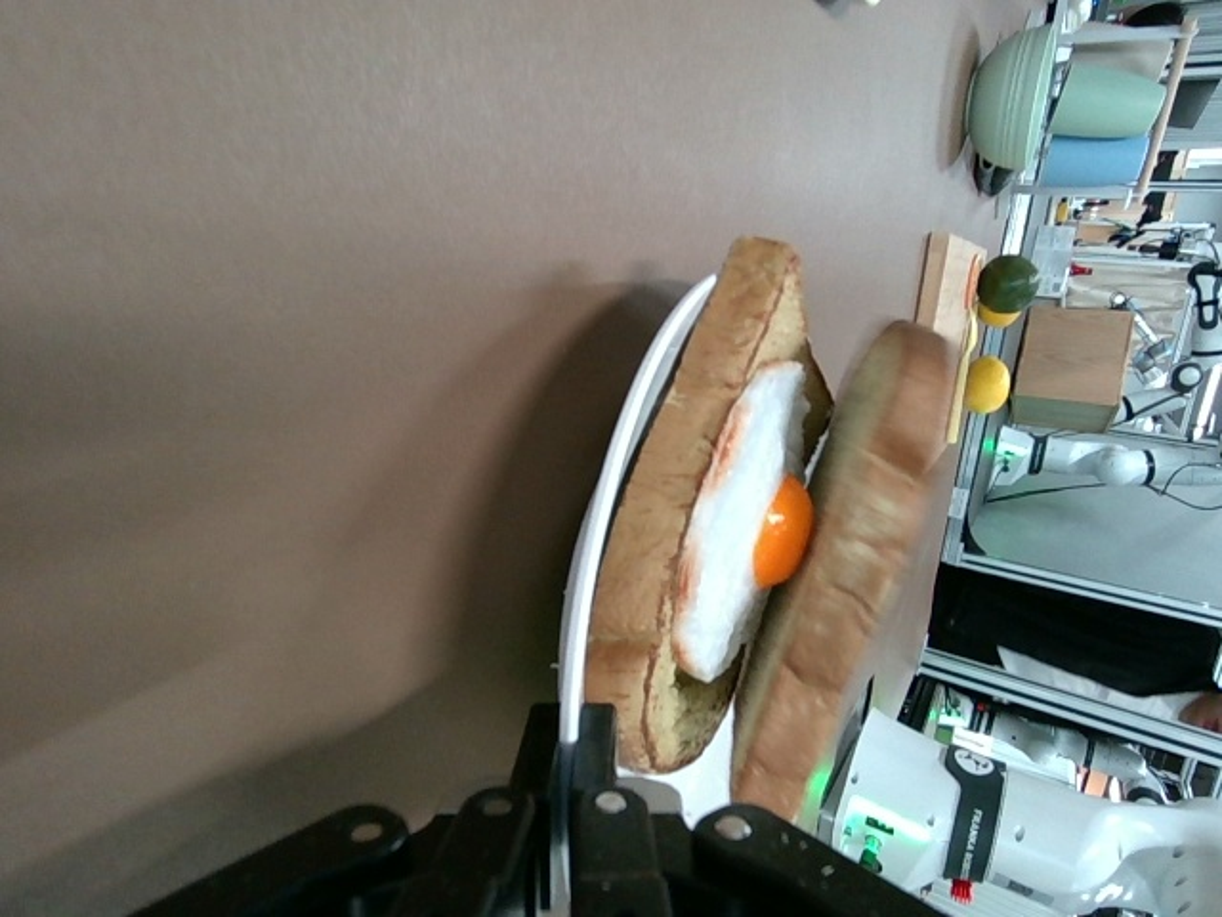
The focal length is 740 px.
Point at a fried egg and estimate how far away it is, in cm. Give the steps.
Position in the image: (753, 516)
Edges: (701, 678), (801, 365)
Size in the image = √((801 - 701)² + (678 - 365)²) = 329 px
True size ≈ 8.9 cm
Depth = focal length · true size / size in the image = 740 · 8.9 / 329 = 20.0 cm
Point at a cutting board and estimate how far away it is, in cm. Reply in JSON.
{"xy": [957, 258], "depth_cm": 69.2}
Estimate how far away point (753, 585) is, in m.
0.196
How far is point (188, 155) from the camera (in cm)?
10.1
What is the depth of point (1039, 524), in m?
2.281
